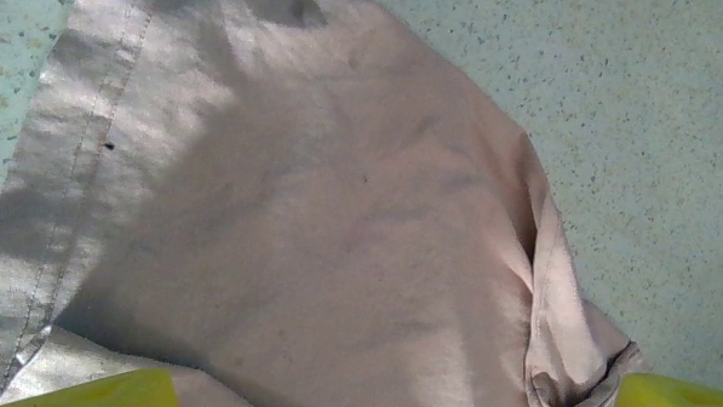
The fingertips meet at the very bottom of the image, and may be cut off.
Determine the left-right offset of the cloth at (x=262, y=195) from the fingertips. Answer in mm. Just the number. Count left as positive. 61
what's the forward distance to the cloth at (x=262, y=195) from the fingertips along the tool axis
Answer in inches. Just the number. 5.1
